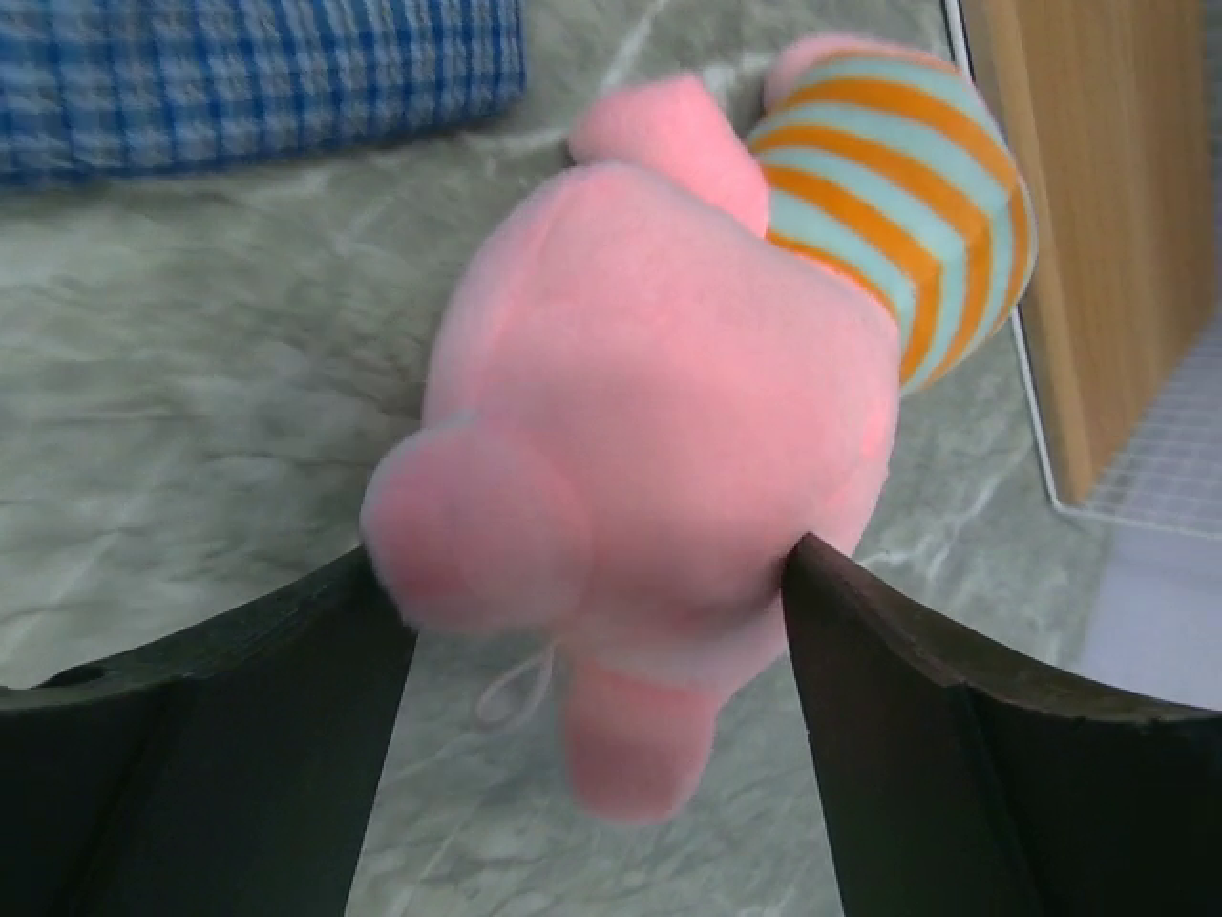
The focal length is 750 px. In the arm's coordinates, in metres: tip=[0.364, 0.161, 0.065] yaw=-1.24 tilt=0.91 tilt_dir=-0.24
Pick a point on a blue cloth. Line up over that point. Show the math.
Blue cloth: at (117, 86)
Going straight down, the gripper lands at: (598, 547)
Error right in the image ≈ -0.074 m
Error up in the image ≈ 0.080 m
Image right, in the arm's axes = (cos(yaw), sin(yaw)) = (cos(-1.24), sin(-1.24)) = (0.325, -0.946)
Image up, in the arm's axes = (-sin(yaw), cos(yaw)) = (0.946, 0.325)
Move = error right * image right + error up * image up = -0.074 * (0.325, -0.946) + 0.080 * (0.946, 0.325) = (0.052, 0.096) m
Target = tip + move = (0.364, 0.161) + (0.052, 0.096) = (0.416, 0.257) m
Distance to move = sqrt(0.052^2 + 0.096^2) = 0.109 m
Lined up to begin with (within 0.02 m)? 0.109 >= 0.02, so no
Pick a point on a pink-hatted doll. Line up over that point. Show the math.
Pink-hatted doll: at (680, 348)
Going straight down, the gripper lands at: (598, 547)
Error right in the image ≈ 0.000 m
Error up in the image ≈ 0.039 m
Image right, in the arm's axes = (cos(yaw), sin(yaw)) = (cos(-1.24), sin(-1.24)) = (0.325, -0.946)
Image up, in the arm's axes = (-sin(yaw), cos(yaw)) = (0.946, 0.325)
Move = error right * image right + error up * image up = 0.000 * (0.325, -0.946) + 0.039 * (0.946, 0.325) = (0.037, 0.013) m
Target = tip + move = (0.364, 0.161) + (0.037, 0.013) = (0.401, 0.174) m
Distance to move = sqrt(0.037^2 + 0.013^2) = 0.039 m
Lined up to begin with (within 0.02 m)? 0.039 >= 0.02, so no
